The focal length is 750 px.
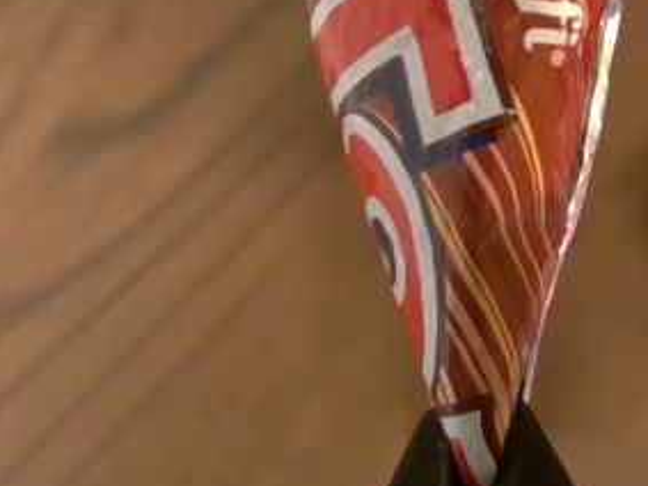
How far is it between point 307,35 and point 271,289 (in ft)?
0.28

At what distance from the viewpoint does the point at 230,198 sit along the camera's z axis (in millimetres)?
255

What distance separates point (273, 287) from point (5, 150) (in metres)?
0.12

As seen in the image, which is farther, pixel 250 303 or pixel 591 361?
pixel 250 303

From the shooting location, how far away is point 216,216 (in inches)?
10.06

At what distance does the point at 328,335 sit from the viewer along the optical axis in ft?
0.78

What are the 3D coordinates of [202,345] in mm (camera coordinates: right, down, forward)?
(-38, 32, 253)

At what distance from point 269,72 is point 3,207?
0.356 ft

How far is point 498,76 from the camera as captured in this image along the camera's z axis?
0.245ft

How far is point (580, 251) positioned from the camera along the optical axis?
0.694 ft

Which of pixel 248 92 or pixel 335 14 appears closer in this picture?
pixel 335 14

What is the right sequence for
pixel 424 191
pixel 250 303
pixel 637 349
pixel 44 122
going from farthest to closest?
1. pixel 44 122
2. pixel 250 303
3. pixel 637 349
4. pixel 424 191

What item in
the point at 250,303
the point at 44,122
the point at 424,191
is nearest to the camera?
the point at 424,191

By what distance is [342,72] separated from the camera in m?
0.09

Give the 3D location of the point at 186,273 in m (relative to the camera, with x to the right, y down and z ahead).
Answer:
(-0.044, 0.010, 0.258)

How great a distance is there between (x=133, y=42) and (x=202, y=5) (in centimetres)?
2.8

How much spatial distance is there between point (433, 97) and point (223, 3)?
0.20m

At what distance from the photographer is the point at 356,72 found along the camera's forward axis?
84mm

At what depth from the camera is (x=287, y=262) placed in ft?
0.80

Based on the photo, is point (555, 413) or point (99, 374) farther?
point (99, 374)

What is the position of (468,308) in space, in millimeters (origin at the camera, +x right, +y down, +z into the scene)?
(15, 7, 76)

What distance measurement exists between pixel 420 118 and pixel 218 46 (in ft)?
0.65

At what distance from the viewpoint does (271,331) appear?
0.24 m
